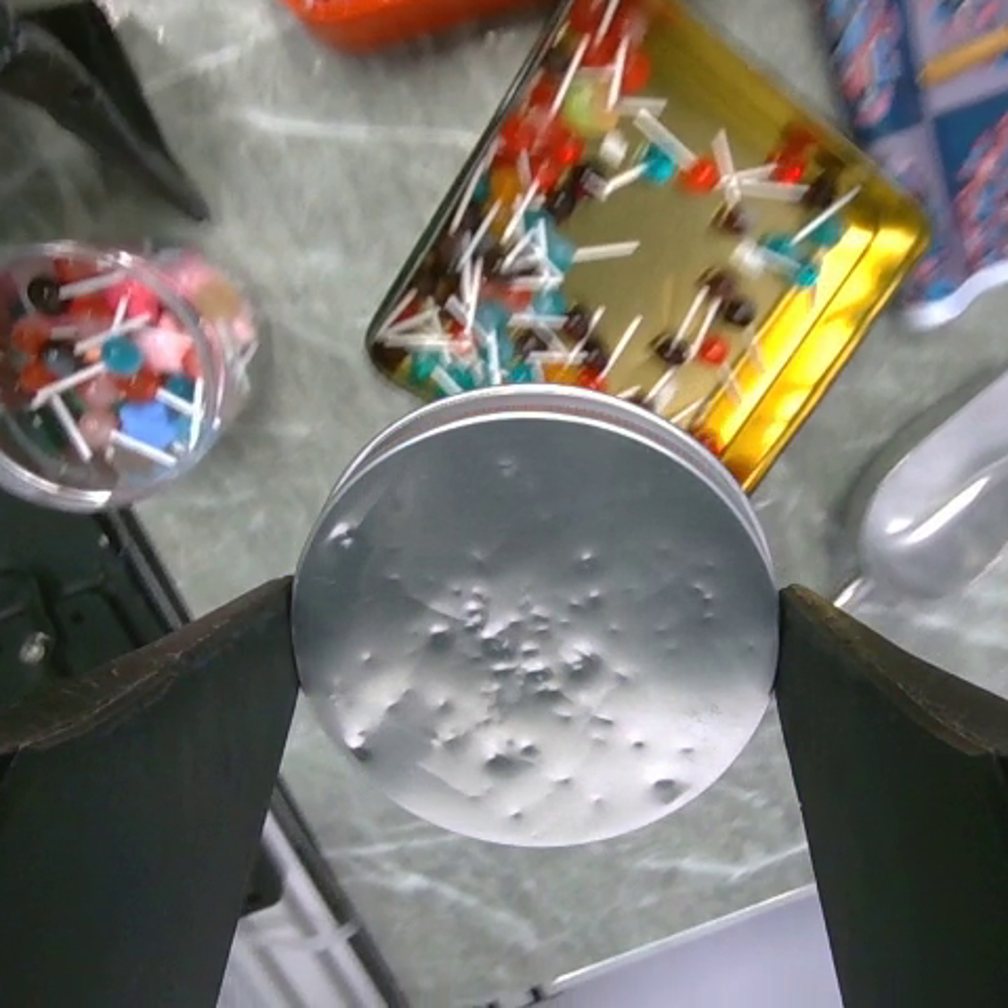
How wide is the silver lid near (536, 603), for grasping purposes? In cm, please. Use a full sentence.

The real-world width of the silver lid near (536, 603) is close to 8.0 cm.

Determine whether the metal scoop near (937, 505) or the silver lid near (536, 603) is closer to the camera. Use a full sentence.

Of the silver lid near (536, 603) and the metal scoop near (937, 505), the one nearer the lens is the silver lid.

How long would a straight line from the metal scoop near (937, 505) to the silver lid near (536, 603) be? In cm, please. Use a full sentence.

The metal scoop near (937, 505) and the silver lid near (536, 603) are 33.8 cm apart.

